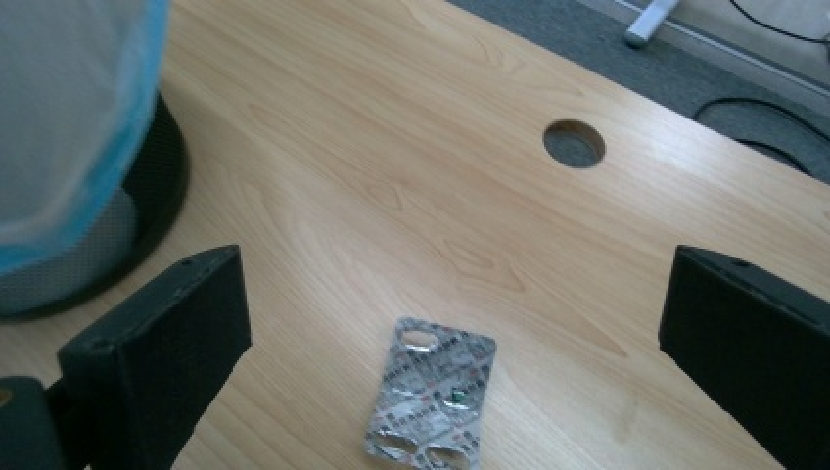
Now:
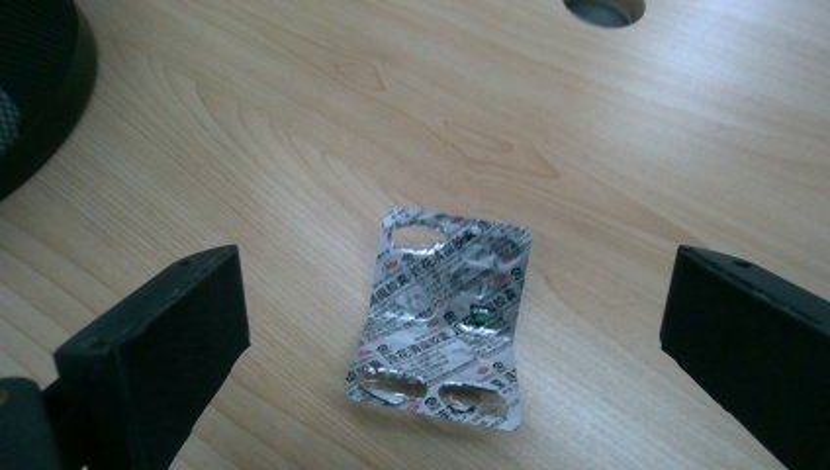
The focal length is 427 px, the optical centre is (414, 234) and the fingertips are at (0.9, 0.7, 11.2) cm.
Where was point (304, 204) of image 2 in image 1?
[338, 300]
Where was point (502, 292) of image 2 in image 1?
[474, 381]
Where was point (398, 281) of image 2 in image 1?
[403, 367]
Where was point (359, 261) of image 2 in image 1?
[376, 347]
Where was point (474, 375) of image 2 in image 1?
[450, 440]
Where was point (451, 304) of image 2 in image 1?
[438, 386]
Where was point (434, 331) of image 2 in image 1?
[425, 405]
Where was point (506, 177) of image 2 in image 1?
[486, 288]
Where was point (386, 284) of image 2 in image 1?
[395, 369]
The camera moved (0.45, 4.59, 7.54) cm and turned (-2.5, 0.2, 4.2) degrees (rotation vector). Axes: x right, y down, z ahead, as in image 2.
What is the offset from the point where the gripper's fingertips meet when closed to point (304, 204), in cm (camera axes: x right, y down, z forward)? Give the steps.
Match in image 1: (338, 300)
Lens distortion: small
Corrected for the turn = (338, 300) rotated by (2.5, -0.2, -4.2) degrees = (341, 286)
Parallax in y = 286 − 204 = 82 px
Pixels from centre = 286 − 234 = 52 px
Depth = (focal length × move down − pixels from centre × move ahead) ÷ parallax = (427 × 4.59 − 52 × 7.54) ÷ 82 = (1959.93 − 392.08) ÷ 82 = 1567.85 ÷ 82 = 19.1 cm
Right of the camera = (x − centre x) × depth ÷ focal length = (304 − 414) × 19.1 ÷ 427 = -4.9 cm
Down from the camera = (y − centre y) × depth ÷ focal length = (204 − 234) × 19.1 ÷ 427 = -1.3 cm
Offset = (right, down, depth) − fingertips = (-4.9, -1.3, 19.1) − (0.9, 0.7, 11.2) = (-5.8, -2.0, 7.9) cm
Between the fingers? no
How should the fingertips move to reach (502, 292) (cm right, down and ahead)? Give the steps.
Match in image 1: (474, 381)
Lens distortion: small
Corrected for the turn = (474, 381) rotated by (2.5, -0.2, -4.2) degrees = (481, 356)
Parallax in y = 356 − 292 = 64 px
Pixels from centre = 356 − 234 = 122 px
Depth = (focal length × move down − pixels from centre × move ahead) ÷ parallax = (427 × 4.59 − 122 × 7.54) ÷ 64 = (1959.93 − 919.88) ÷ 64 = 1040.05 ÷ 64 = 16.3 cm
Right of the camera = (x − centre x) × depth ÷ focal length = (502 − 414) × 16.3 ÷ 427 = 3.4 cm
Down from the camera = (y − centre y) × depth ÷ focal length = (292 − 234) × 16.3 ÷ 427 = 2.2 cm
Offset = (right, down, depth) − fingertips = (3.4, 2.2, 16.3) − (0.9, 0.7, 11.2) = (2.5, 1.5, 5.1) cm
Between the fingers? no
